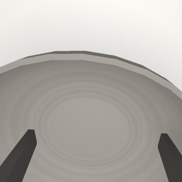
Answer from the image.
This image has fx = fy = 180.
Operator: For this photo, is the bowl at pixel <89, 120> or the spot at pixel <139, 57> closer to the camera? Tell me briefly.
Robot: the spot at pixel <139, 57>
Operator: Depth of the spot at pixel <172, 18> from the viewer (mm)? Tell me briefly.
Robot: The camera is 114 millimetres from the spot at pixel <172, 18>.
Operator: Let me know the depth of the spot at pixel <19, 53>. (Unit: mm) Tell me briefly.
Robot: About 136 millimetres from the camera.
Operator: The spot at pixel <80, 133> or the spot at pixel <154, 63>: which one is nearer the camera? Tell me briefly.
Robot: That would be the spot at pixel <154, 63>.
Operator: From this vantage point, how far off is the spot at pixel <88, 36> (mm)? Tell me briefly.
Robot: It's roughly 125 millimetres from the lens.
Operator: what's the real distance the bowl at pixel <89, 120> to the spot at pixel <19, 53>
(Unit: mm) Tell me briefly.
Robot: Estimated: 78 millimetres.
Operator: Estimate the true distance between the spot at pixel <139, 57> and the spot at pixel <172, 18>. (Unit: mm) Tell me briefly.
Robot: They're about 33 millimetres apart.
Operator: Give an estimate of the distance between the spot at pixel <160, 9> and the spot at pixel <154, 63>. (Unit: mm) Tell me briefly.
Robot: They're about 36 millimetres apart.
